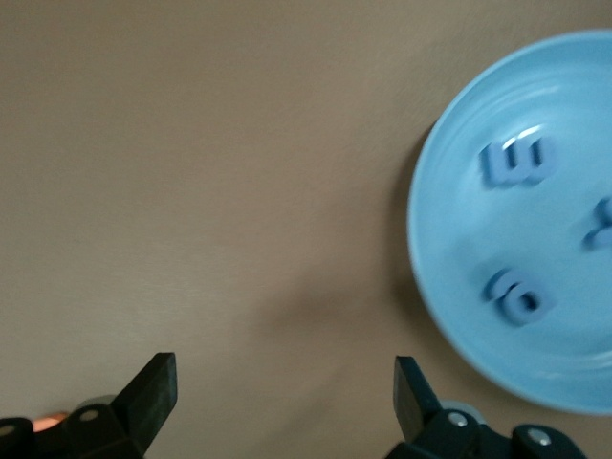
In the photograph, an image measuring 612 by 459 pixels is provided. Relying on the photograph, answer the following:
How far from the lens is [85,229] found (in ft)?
0.751

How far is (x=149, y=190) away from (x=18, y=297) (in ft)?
0.351

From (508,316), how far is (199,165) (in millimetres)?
203

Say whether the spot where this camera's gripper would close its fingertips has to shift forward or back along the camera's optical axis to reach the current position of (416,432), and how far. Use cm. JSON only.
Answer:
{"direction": "back", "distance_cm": 5.0}

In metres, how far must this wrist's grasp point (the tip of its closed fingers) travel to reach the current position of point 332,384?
0.068

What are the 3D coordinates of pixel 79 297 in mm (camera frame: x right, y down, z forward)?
(-142, 40, 228)

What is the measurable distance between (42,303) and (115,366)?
6.1cm

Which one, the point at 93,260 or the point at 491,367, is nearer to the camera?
the point at 491,367

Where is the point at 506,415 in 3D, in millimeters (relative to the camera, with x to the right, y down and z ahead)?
(117, 108, 217)

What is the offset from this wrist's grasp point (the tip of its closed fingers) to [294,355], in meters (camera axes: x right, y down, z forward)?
(0.001, 0.011, 0.058)

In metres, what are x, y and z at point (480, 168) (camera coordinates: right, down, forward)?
(0.100, -0.038, 0.214)

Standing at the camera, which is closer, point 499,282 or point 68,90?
point 499,282

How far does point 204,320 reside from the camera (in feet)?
0.738

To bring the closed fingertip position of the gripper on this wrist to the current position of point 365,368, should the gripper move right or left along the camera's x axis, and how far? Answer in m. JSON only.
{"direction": "right", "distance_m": 0.044}

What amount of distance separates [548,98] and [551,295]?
0.113 metres

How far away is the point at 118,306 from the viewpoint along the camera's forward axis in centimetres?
22.7

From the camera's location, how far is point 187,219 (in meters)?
0.226

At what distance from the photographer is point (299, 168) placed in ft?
0.736

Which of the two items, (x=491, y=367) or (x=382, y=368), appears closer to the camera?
(x=491, y=367)

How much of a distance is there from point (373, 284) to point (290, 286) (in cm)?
5.0

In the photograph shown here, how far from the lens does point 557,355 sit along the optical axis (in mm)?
208

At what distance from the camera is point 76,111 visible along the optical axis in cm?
23.0

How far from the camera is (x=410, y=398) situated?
125 mm

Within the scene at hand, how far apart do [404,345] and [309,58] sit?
0.599 ft

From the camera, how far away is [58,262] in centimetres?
22.9
